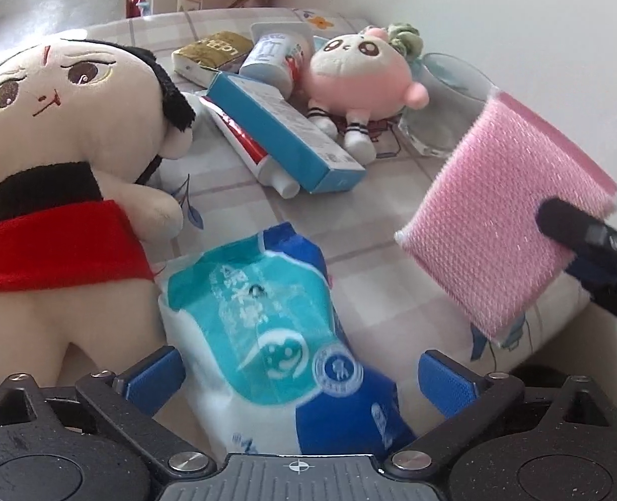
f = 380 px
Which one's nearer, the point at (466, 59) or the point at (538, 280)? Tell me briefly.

The point at (538, 280) is nearer.

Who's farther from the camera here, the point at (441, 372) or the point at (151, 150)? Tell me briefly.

The more distant is the point at (151, 150).

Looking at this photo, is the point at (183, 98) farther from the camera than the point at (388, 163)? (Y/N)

N

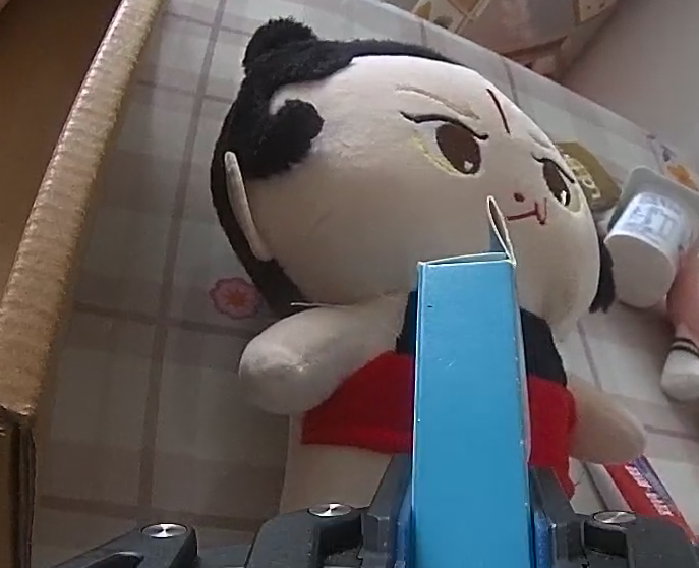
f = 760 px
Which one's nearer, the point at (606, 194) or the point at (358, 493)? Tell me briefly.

The point at (358, 493) is nearer.

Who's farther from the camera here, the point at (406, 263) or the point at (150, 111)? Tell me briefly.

The more distant is the point at (150, 111).

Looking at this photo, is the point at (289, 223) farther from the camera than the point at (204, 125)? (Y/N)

N

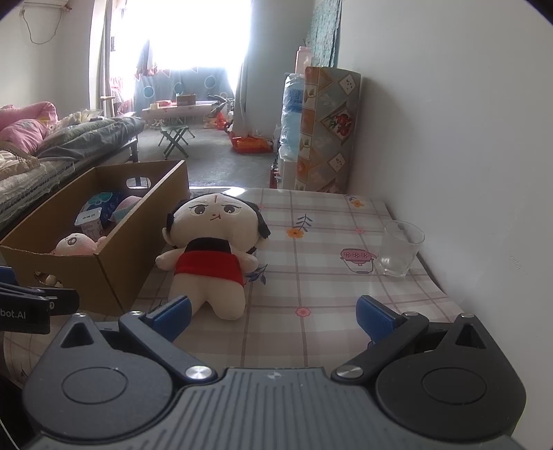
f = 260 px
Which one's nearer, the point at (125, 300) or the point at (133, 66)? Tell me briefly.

The point at (125, 300) is nearer.

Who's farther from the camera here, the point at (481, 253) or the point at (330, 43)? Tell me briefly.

The more distant is the point at (330, 43).

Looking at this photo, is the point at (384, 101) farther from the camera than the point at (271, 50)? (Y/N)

N

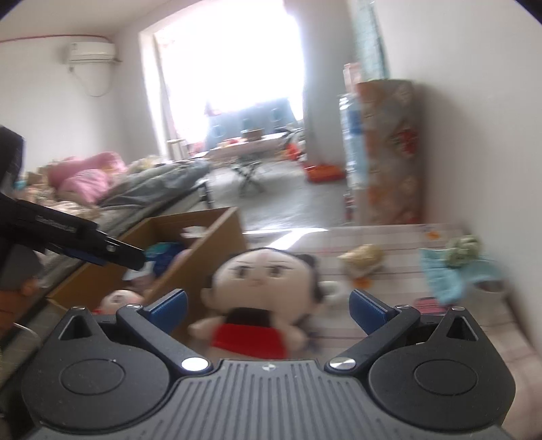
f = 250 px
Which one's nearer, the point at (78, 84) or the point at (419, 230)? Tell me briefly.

The point at (419, 230) is nearer.

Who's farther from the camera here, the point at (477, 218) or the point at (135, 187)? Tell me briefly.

The more distant is the point at (135, 187).

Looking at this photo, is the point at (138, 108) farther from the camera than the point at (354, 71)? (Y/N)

Y

